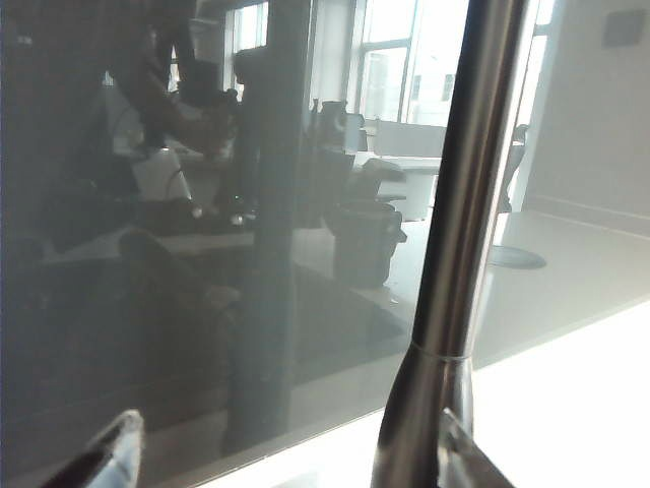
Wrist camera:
Query: Tell me which of the point at x=253, y=357 and the point at x=101, y=452 sits nearer to the lens.
Result: The point at x=101, y=452
Query: Let me know the depth of the point at x=244, y=96.
Result: 17.9 cm
Query: Give me the depth of the point at x=58, y=294.
Result: 16.0 cm
Query: What is the direct line distance between the point at x=229, y=109 and the point at x=244, y=96?
Result: 0.8 cm
